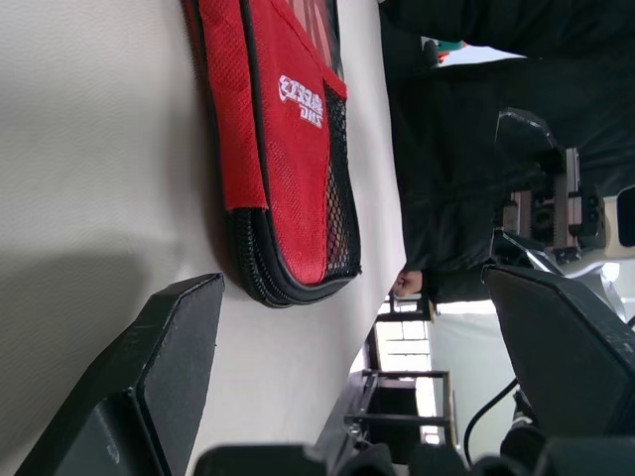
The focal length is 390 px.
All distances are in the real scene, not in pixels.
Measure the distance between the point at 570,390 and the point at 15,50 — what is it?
0.123m

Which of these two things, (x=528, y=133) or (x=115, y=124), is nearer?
(x=115, y=124)

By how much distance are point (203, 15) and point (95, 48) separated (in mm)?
40

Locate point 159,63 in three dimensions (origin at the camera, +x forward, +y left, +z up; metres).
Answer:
(0.113, 0.045, 0.053)

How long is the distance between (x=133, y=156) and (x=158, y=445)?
7.2 cm

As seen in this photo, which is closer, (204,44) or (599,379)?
(599,379)

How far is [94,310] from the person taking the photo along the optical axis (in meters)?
0.088

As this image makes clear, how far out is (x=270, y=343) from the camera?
0.557ft

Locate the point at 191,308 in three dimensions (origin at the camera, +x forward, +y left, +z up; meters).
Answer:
(0.081, 0.025, -0.013)

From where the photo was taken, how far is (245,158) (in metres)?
0.122

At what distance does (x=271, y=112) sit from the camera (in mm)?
132

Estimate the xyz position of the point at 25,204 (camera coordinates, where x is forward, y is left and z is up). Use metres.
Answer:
(0.075, 0.056, 0.008)

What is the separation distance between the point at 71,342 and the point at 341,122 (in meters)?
0.183

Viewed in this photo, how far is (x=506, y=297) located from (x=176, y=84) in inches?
4.42

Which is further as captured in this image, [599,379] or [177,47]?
[177,47]

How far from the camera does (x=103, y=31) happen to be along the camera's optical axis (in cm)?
9.5

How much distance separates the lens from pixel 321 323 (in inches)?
9.44

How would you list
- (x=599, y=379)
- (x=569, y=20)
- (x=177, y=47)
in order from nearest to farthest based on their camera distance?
(x=599, y=379)
(x=177, y=47)
(x=569, y=20)

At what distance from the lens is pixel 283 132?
141 millimetres

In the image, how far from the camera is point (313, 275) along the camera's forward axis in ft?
0.525

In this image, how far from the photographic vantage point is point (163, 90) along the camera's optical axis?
113mm

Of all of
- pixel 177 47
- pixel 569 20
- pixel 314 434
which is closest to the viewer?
pixel 177 47

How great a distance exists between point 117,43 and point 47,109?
0.100 feet
